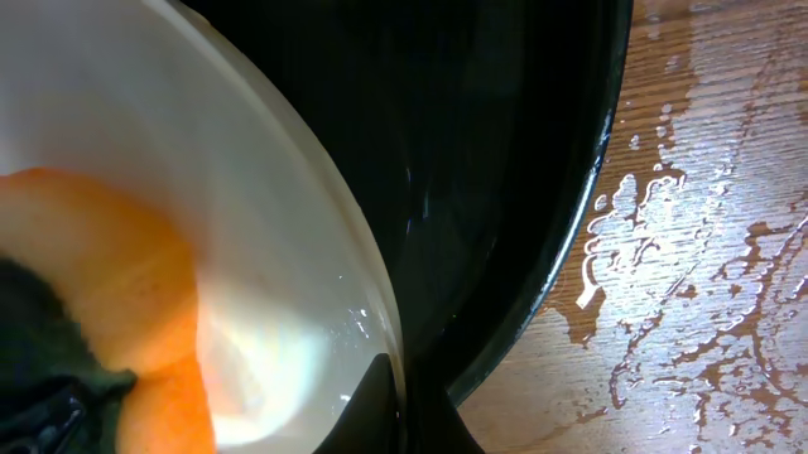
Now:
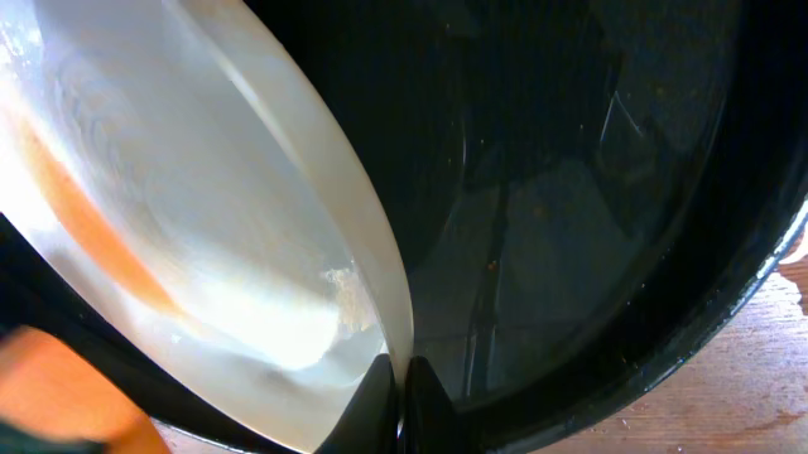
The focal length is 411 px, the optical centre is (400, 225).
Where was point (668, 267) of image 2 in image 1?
[473, 300]
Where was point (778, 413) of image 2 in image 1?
[555, 425]
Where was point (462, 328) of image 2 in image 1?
hidden
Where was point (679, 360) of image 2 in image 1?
[477, 381]
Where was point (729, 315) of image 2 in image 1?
[511, 342]
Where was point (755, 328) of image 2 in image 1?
[540, 353]
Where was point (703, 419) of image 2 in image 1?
[503, 434]
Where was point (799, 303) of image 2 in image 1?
[568, 333]
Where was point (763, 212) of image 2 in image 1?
[535, 257]
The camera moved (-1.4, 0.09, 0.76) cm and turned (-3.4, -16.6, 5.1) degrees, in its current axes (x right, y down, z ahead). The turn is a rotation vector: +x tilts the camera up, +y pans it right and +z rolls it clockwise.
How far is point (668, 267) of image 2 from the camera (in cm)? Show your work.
Match in image 1: (473, 300)
Lens distortion: small
Corrected for the turn = (473, 300) rotated by (3.4, 16.6, -5.1) degrees = (611, 268)
Disparity in x = 611 − 668 = -57 px
Pixels from centre = 611 − 400 = 211 px
Depth = (focal length × move right − pixels from centre × move ahead) / disparity = (411 × (-1.4) − 211 × 0.76) / (-57) = (-575.4 − 160.36) / (-57) = -735.76 / (-57) = 12.9 cm
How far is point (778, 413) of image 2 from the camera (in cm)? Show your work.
Match in image 1: (555, 425)
Lens distortion: small
Corrected for the turn = (555, 425) rotated by (3.4, 16.6, -5.1) degrees = (726, 406)
Disparity in x = 726 − 778 = -52 px
Pixels from centre = 726 − 400 = 326 px
Depth = (focal length × move right − pixels from centre × move ahead) / disparity = (411 × (-1.4) − 326 × 0.76) / (-52) = (-575.4 − 247.76) / (-52) = -823.16 / (-52) = 15.8 cm
